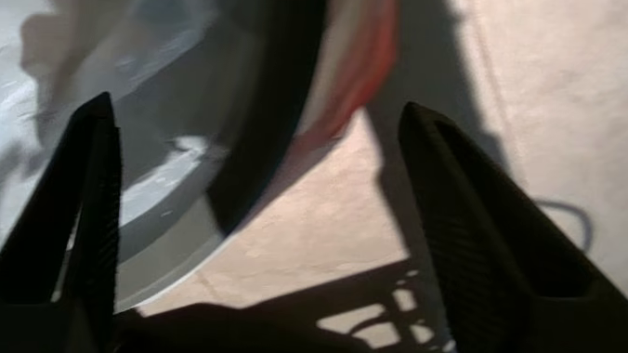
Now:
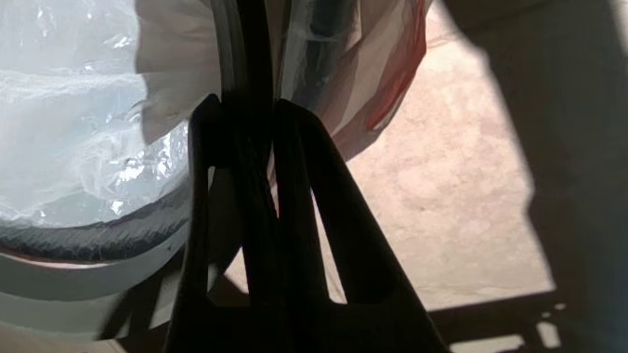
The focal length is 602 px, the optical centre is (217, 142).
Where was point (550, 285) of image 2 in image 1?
[404, 254]
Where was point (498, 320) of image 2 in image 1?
[357, 293]
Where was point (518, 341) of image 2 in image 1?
[379, 309]
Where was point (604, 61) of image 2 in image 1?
[427, 42]
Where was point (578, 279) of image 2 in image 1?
[425, 246]
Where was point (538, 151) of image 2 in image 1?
[377, 131]
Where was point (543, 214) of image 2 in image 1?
[388, 189]
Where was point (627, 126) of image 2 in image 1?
[453, 102]
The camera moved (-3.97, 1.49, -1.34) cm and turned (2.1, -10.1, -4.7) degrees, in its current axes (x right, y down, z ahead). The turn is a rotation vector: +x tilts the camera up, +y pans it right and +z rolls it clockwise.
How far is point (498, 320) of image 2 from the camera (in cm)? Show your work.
Same point in image 1: (357, 293)
Lens distortion: small
With the camera's turn undone = (357, 293) rotated by (-2.1, 10.1, 4.7) degrees = (462, 343)
Parallax in x = 462 - 498 = -36 px
Pixels from centre = 462 - 217 = 245 px
Depth = (focal length * move right - pixels from centre * move ahead) / parallax = (602 * (-3.97) - 245 * (-1.34)) / (-36) = (-2389.94 - (-328.3)) / (-36) = -2061.64 / (-36) = 57.3 cm
